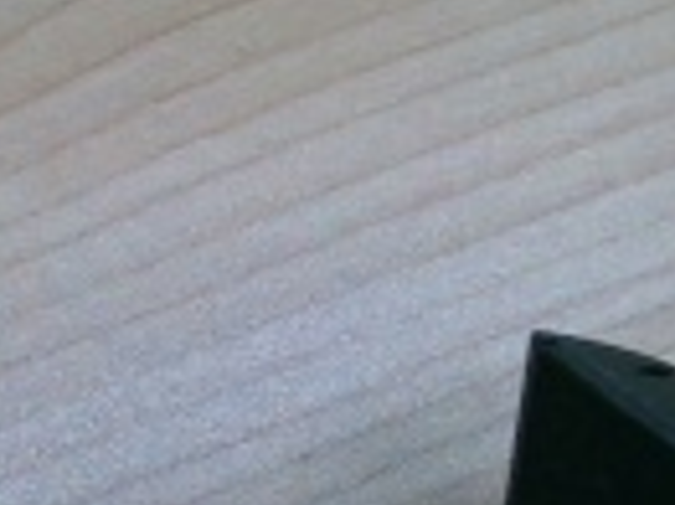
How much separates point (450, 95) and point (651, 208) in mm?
27

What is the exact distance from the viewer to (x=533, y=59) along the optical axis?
0.154 m

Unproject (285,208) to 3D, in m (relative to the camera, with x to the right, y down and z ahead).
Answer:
(-0.006, -0.005, 0.133)

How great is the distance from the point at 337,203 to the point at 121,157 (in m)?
0.026

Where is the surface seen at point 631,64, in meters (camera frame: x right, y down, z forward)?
(0.035, -0.023, 0.157)

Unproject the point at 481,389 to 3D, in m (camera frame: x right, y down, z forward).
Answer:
(0.015, 0.015, 0.126)

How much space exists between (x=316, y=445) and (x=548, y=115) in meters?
0.055

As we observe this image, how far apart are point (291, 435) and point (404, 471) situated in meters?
0.012

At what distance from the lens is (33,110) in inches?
5.22

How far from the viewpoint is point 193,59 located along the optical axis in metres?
0.142

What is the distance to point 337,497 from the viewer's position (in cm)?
11.6

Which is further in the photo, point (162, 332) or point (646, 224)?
point (646, 224)

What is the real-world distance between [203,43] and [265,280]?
35 mm

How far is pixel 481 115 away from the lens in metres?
0.147

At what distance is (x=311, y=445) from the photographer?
0.387ft

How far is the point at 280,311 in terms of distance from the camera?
0.412ft

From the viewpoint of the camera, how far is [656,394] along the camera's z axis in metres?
0.089

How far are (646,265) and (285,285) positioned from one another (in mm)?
42

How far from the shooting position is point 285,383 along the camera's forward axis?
0.121m
